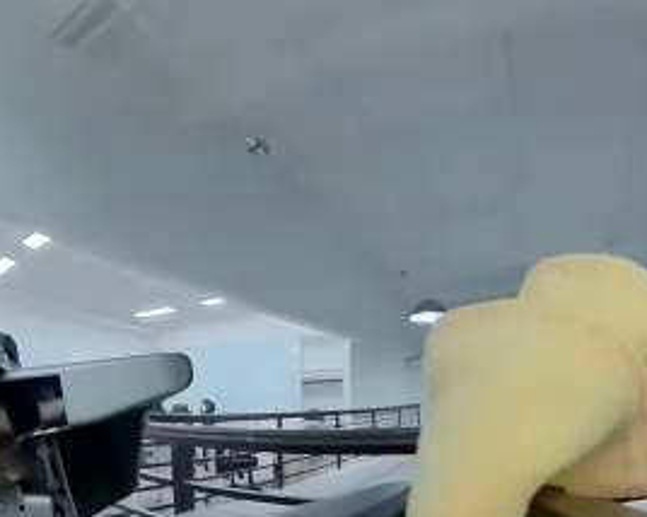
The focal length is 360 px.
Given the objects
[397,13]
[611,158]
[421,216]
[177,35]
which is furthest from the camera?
[421,216]

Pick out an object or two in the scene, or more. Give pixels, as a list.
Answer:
- cloth (532, 390)

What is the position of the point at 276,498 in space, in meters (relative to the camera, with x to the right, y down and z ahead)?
(-0.208, 0.794, 1.130)

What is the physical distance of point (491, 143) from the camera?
338.0cm

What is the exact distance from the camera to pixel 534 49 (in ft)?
7.64

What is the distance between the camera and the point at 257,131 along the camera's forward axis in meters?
3.68

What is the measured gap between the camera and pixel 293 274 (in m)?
4.71

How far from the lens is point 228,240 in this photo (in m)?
3.95

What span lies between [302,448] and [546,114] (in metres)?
3.38

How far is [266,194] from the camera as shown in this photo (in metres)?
4.27

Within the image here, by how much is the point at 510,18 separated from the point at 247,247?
3281mm

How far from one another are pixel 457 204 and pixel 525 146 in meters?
1.28

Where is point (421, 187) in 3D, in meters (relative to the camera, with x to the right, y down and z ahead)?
(1.119, -0.869, 4.232)

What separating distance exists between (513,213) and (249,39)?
368.0 cm

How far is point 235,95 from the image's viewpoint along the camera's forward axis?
326.3 cm

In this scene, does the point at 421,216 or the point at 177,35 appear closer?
the point at 177,35

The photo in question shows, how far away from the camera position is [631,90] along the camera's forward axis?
2.32m

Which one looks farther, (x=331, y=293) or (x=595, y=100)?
(x=331, y=293)
